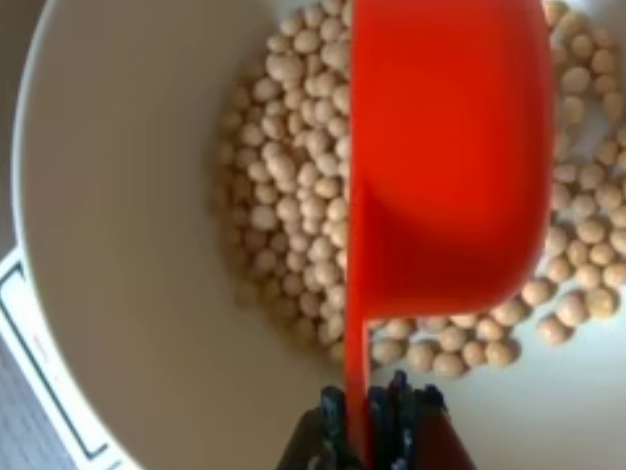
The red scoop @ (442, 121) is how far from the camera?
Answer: About 0.10 m.
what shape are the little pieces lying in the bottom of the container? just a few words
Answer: small and roundish, like beads
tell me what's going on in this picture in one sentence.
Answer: a gripper with dark fingertips is holding a red scoop over a pale bowl that has lots of small, round, beige pieces in it.
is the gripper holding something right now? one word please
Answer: yes
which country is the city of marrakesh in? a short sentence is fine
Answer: marrakesh is in morocco.
